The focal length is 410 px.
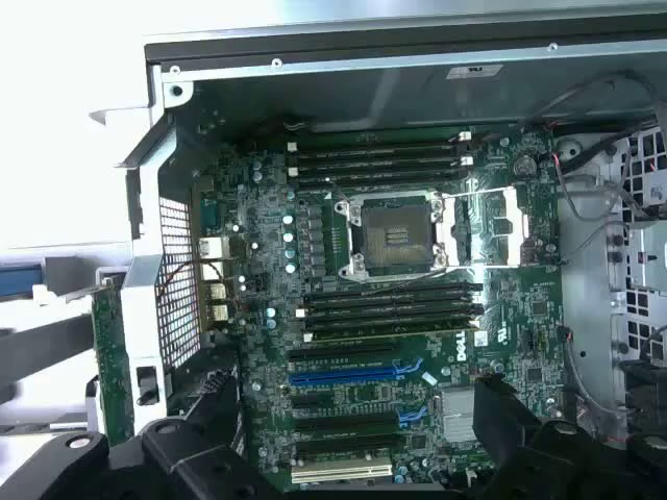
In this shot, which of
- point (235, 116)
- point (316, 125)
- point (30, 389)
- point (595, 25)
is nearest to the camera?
point (595, 25)

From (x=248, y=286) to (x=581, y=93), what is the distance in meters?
0.29

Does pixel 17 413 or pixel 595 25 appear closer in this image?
pixel 595 25

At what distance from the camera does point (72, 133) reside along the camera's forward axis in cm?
36.8

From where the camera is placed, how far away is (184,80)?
201 mm

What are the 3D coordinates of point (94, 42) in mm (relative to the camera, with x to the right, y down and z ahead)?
(-117, -104, 199)

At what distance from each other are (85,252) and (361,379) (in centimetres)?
27.2

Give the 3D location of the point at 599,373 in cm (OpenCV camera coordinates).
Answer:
(24.9, 11.0, 37.8)

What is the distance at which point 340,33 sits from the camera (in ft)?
0.66

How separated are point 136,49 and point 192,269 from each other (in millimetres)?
158

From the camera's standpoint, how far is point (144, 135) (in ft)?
0.67

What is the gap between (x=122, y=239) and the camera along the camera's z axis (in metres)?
0.37

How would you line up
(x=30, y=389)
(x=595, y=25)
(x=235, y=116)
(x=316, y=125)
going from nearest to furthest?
(x=595, y=25) < (x=235, y=116) < (x=316, y=125) < (x=30, y=389)

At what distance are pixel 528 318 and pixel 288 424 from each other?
231 mm

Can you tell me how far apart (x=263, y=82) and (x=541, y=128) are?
260 mm

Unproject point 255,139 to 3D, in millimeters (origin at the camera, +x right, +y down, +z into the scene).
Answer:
(-65, -98, 346)

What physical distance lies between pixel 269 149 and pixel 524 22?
0.694ft

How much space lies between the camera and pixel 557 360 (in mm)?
361

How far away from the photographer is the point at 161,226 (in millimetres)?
218

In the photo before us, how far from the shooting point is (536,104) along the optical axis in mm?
307

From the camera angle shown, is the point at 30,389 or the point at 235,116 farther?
the point at 30,389

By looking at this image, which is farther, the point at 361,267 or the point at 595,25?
the point at 361,267

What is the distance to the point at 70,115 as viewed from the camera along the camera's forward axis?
36.7cm
